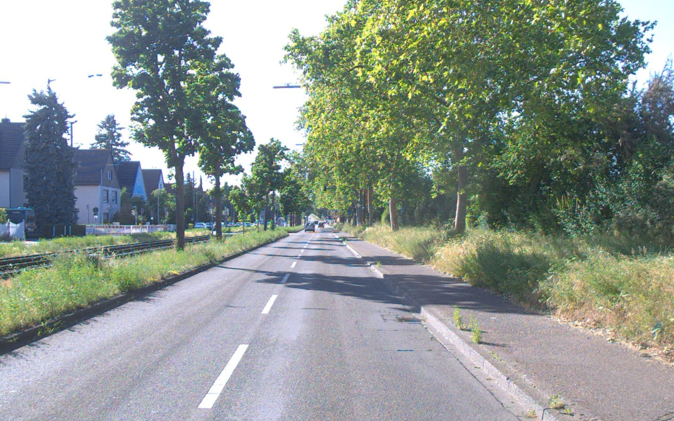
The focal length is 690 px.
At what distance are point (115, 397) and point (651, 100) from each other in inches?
924

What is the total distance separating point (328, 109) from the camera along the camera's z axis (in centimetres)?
2212

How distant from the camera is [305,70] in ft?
73.6

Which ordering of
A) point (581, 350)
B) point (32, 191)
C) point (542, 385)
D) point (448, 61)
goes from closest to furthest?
point (542, 385) → point (581, 350) → point (448, 61) → point (32, 191)

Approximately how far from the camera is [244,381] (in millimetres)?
6598

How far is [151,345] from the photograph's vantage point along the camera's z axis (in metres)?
8.61

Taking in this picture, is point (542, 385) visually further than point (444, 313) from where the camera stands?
No

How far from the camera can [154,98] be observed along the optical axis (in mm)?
23692

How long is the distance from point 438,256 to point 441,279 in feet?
14.0

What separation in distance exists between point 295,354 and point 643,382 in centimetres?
373

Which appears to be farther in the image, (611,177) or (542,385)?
(611,177)

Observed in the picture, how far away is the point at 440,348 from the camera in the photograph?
8.60m

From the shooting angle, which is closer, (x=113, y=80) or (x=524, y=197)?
(x=113, y=80)

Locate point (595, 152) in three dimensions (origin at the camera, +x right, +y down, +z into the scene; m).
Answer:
(9.57, -2.03, 25.40)

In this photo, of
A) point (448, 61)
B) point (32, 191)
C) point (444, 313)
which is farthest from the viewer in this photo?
point (32, 191)

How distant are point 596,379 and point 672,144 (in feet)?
58.8

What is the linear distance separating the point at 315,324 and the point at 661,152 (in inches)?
622

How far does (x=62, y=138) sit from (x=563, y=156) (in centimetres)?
5555

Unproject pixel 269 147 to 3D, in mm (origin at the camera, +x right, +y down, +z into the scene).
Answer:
(-6434, -5656, 65348)

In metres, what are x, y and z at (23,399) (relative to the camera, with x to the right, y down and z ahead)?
(-2.68, 1.54, 5.86)

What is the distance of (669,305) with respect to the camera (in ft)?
22.2

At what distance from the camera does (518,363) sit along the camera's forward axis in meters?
7.03

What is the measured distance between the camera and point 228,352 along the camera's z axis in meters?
8.05
